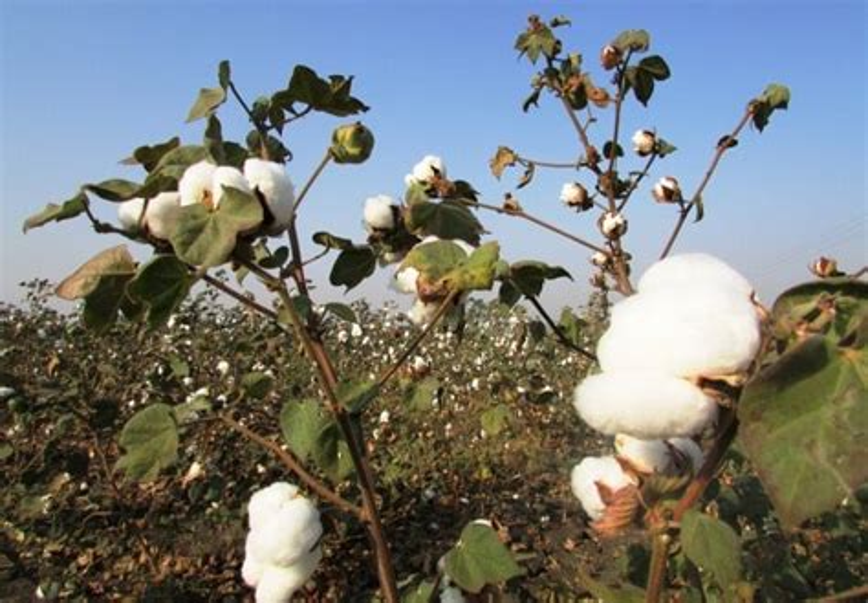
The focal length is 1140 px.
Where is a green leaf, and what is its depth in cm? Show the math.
Pixel: (319, 94)
Edges: (277, 92), (367, 107)
Size in pixels = √((367 − 277)² + (107 − 92)²) = 91 px
Actual size ≈ 6.0 cm
Depth = focal length × actual size ÷ size in pixels = 1140 × 6.0 ÷ 91 = 75.2 cm
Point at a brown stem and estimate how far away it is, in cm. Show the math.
Pixel: (705, 180)
Edges: (660, 257), (749, 107)
Size in pixels = √((749 − 660)² + (257 − 107)²) = 174 px
Actual size ≈ 15.9 cm
Depth = focal length × actual size ÷ size in pixels = 1140 × 15.9 ÷ 174 = 104.2 cm
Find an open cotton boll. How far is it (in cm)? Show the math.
Pixel: (682, 334)
Edges: (601, 338), (759, 328)
Size in pixels = √((759 − 601)² + (338 − 328)²) = 158 px
Actual size ≈ 6.7 cm
Depth = focal length × actual size ÷ size in pixels = 1140 × 6.7 ÷ 158 = 48.3 cm
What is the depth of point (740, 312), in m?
0.486
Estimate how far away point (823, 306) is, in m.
0.464
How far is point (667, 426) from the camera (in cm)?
48.6
